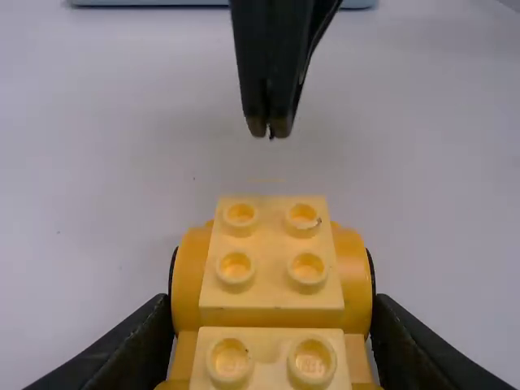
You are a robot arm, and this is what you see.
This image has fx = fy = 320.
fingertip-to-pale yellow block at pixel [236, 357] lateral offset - 0.007 metres to the left
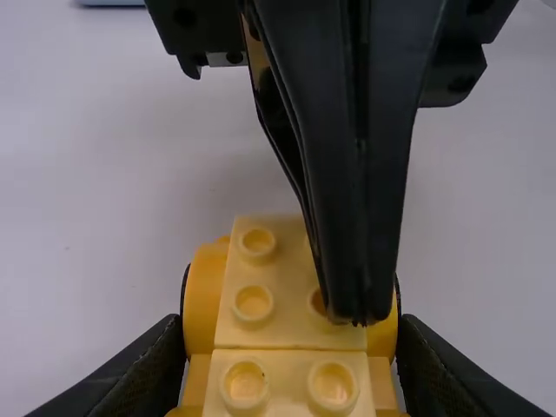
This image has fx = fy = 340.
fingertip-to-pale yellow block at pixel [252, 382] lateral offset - 0.007 metres to the left
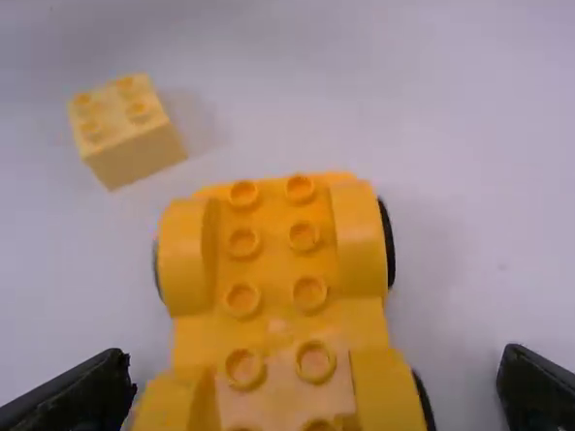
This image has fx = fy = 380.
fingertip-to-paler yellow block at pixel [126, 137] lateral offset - 0.068 metres to the left
